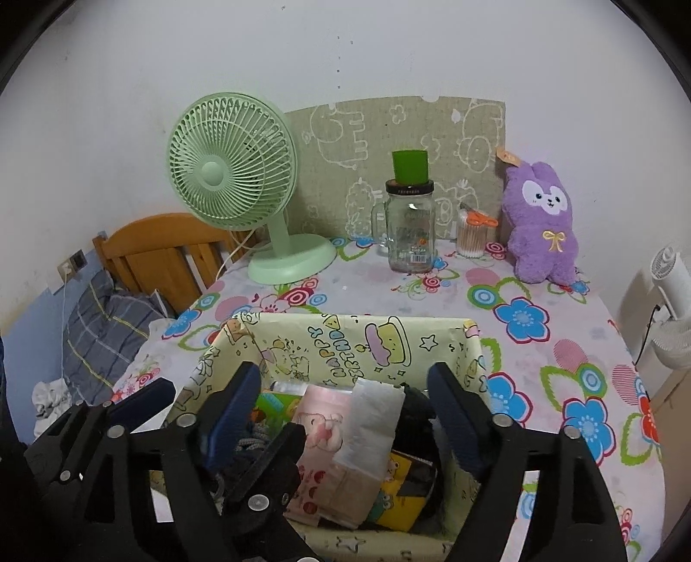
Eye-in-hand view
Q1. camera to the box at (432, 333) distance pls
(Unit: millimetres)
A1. 178 millimetres

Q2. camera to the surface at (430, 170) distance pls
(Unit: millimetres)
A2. 431 millimetres

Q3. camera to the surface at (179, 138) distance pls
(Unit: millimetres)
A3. 275 millimetres

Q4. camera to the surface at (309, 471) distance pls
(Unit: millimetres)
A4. 129 millimetres

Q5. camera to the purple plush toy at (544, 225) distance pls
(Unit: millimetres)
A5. 308 millimetres

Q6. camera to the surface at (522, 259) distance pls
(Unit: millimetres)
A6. 342 millimetres

